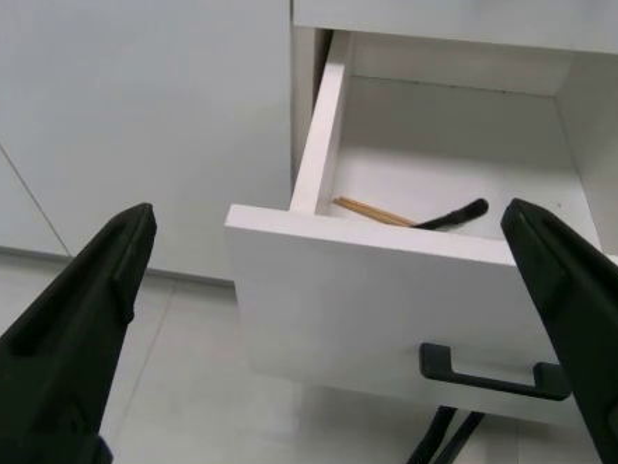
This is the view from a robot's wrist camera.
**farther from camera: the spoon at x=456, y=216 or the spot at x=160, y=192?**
spot at x=160, y=192

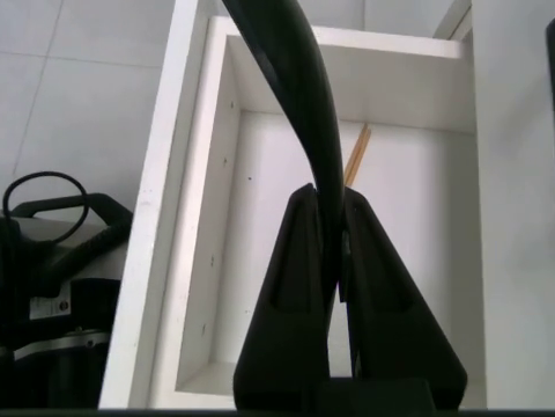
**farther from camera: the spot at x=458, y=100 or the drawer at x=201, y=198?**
spot at x=458, y=100

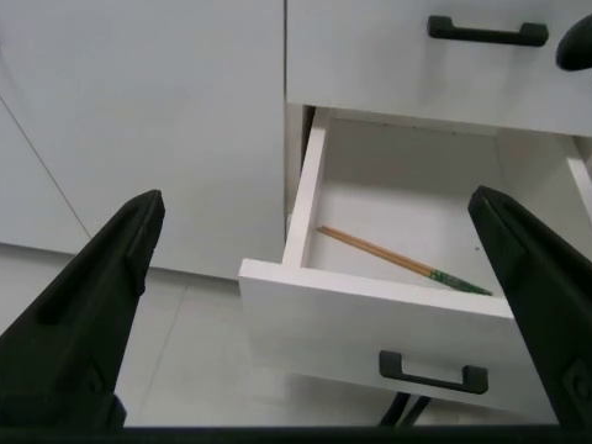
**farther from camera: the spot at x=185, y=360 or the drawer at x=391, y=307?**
spot at x=185, y=360

